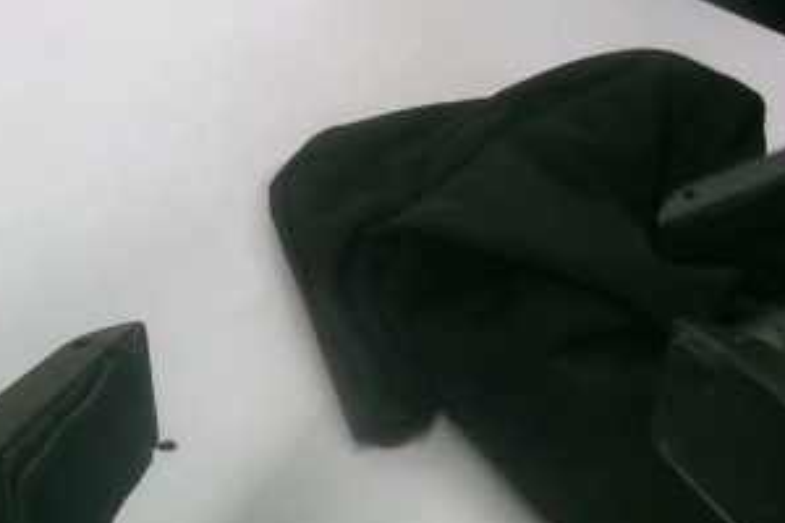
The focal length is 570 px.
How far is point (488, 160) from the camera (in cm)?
17.9
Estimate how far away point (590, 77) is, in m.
0.191
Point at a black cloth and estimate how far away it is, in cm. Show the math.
Location: (495, 291)
Edges: (471, 438), (704, 69)
Size in the image = √((704 − 471)² + (438 − 69)²) = 436 px
Physical size ≈ 13.8 cm
Depth = focal length × physical size / size in the image = 570 × 13.8 / 436 = 18.0 cm
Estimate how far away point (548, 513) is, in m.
0.162
